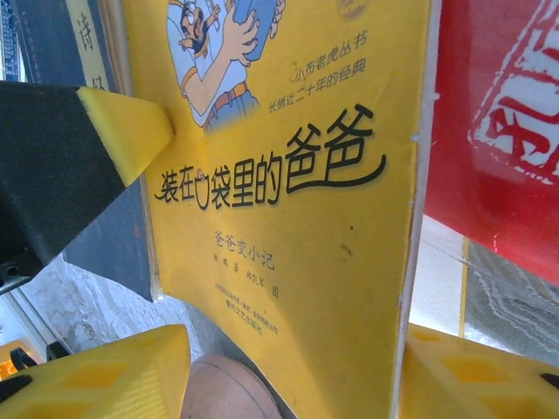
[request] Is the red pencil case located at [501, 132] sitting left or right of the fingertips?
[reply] right
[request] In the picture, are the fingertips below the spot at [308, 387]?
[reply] no
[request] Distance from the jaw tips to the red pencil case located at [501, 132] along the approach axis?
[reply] about 1.2 cm
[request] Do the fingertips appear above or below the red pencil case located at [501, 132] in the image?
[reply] below
